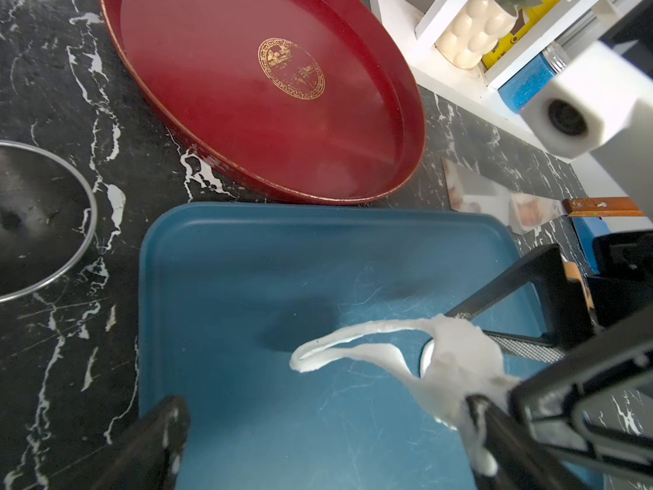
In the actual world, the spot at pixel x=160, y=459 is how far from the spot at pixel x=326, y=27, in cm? 40.4 cm.
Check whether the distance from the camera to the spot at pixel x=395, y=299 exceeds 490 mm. No.
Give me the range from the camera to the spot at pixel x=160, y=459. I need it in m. 0.079 m.
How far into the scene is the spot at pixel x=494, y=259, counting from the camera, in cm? 33.5 cm.
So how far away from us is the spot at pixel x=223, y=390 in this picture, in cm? 16.6 cm.
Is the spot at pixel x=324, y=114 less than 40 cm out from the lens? Yes.
